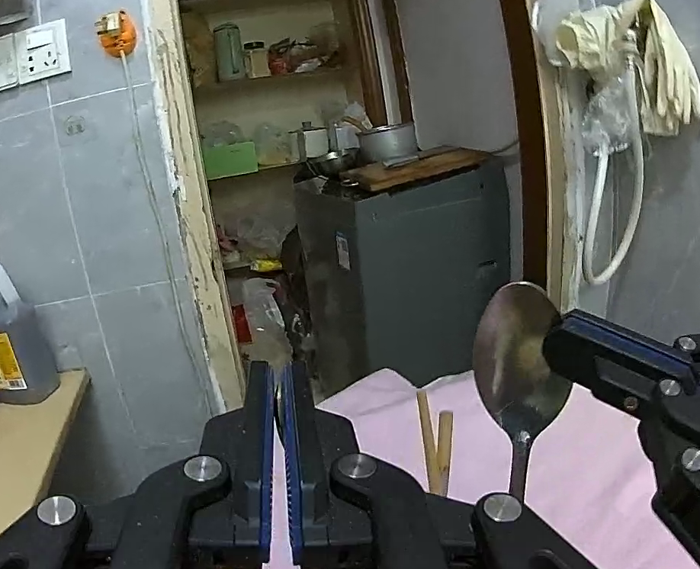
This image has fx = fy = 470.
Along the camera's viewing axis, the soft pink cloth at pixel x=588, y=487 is 38 centimeters out.
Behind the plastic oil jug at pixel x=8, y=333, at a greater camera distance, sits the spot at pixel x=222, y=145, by 122 centimeters.
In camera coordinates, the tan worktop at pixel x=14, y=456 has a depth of 45 centimeters.
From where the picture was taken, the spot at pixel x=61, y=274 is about 62 centimeters away.
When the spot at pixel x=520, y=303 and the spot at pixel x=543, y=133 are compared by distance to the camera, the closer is the spot at pixel x=520, y=303.
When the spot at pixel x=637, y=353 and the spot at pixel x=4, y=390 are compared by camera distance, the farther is the spot at pixel x=4, y=390.
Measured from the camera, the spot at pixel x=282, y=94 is 193 centimeters away.
